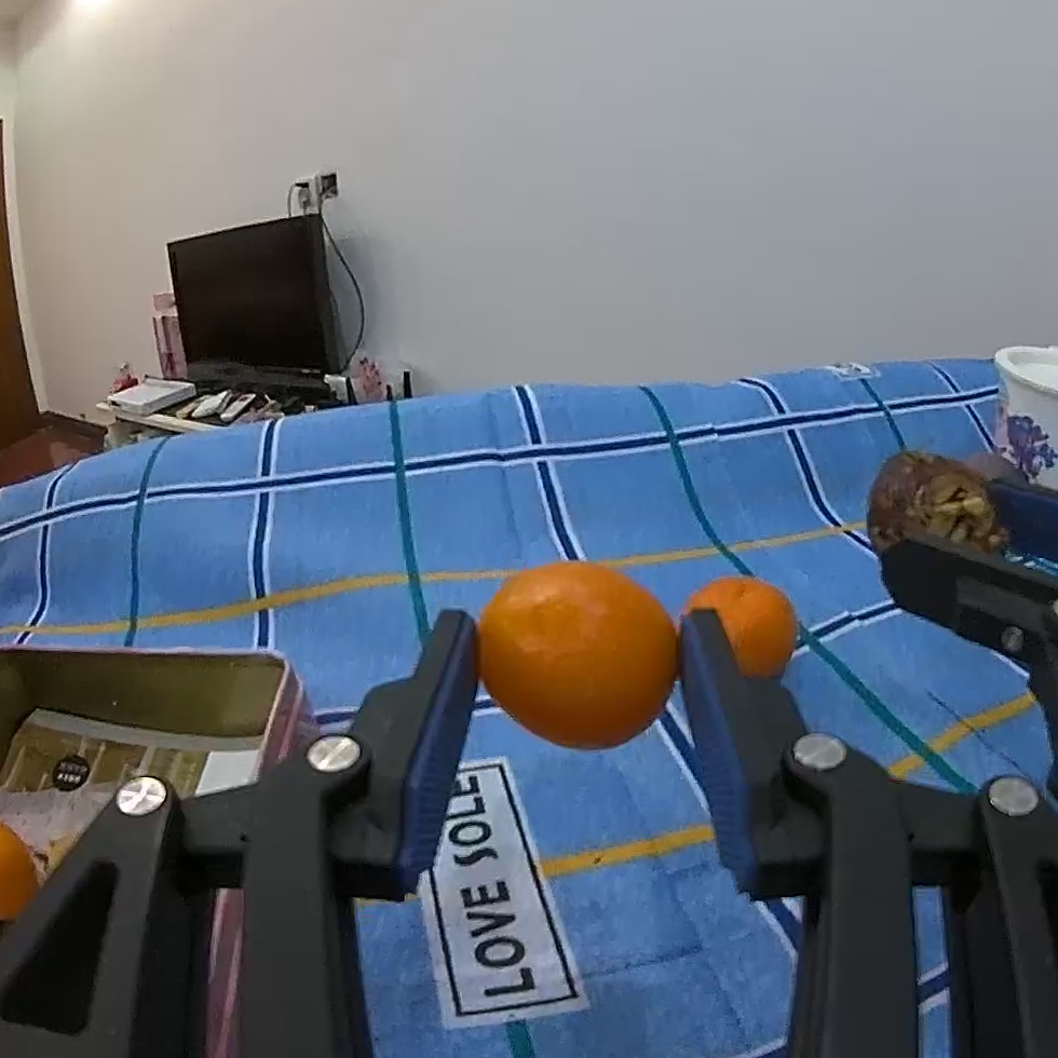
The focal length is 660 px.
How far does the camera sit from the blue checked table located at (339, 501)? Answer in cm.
Roughly 33.0 cm
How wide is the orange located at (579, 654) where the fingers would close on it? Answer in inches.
Roughly 1.5 in
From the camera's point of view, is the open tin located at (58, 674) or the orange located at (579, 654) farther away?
The open tin
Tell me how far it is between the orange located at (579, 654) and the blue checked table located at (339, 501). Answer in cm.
Roughly 25.2 cm
